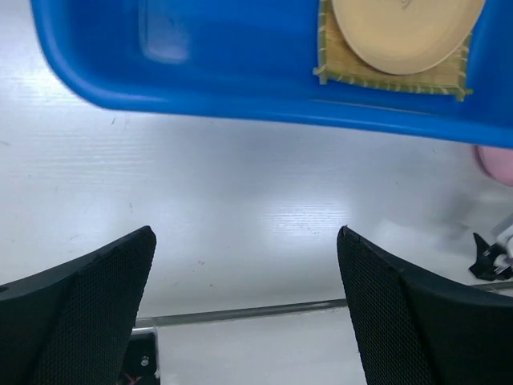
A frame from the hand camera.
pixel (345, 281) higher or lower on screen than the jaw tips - lower
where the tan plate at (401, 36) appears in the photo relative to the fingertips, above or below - above
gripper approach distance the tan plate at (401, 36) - 307 millimeters
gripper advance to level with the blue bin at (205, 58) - 264 millimeters
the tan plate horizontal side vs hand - right
